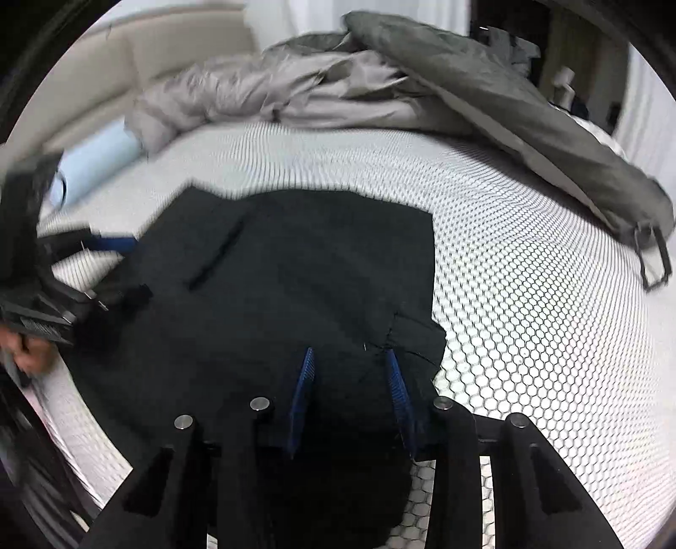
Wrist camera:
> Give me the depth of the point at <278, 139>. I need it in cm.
Approximately 49.8 cm.
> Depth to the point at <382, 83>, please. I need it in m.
Approximately 0.444 m.
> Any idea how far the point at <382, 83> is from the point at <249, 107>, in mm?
~379 mm
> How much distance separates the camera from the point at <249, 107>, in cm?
The camera is 56.2 cm from the point at <249, 107>.
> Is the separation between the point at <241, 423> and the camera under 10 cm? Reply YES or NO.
YES.
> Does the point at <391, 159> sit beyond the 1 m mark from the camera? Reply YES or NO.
NO.
